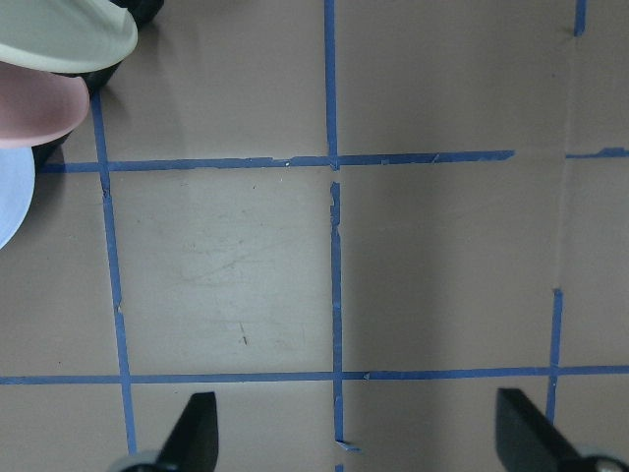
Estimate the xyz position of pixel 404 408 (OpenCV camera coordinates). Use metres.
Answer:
(0.099, 0.194, 0.519)

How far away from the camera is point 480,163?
18.44 inches

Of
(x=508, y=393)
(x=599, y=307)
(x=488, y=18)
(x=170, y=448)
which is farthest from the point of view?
(x=599, y=307)

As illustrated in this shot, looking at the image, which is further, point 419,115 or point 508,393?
point 419,115

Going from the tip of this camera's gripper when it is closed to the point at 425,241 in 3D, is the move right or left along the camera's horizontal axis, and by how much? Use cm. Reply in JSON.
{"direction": "right", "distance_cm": 10.2}

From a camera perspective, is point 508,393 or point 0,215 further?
point 0,215

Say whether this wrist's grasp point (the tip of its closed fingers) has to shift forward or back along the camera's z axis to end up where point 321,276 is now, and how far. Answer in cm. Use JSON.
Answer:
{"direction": "forward", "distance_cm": 33.3}

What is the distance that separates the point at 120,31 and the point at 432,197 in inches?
13.33

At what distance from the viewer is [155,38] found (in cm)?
45.1

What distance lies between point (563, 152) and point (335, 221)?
243mm

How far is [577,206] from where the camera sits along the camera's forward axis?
1.555 feet

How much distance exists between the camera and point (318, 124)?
18.28 inches

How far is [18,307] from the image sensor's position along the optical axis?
50.3cm

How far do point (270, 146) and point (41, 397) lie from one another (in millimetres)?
391

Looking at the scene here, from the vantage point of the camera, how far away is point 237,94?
0.46 metres

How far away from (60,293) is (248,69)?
316 millimetres

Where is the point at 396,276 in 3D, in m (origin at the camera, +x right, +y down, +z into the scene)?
(0.086, 0.042, 0.492)

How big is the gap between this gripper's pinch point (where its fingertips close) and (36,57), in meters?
0.32

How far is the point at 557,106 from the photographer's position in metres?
0.46

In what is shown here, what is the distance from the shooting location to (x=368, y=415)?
521 mm

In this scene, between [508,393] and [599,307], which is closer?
[508,393]

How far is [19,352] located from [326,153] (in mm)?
410

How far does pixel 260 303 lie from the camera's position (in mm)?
499

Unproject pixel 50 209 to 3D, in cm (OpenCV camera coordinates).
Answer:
(-28.3, -3.0, 48.3)

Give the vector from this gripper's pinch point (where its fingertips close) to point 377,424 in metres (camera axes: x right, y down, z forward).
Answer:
(0.057, 0.156, 0.363)

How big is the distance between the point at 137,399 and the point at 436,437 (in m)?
0.35

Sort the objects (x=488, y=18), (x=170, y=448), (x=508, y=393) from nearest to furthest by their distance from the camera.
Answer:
(x=170, y=448), (x=508, y=393), (x=488, y=18)
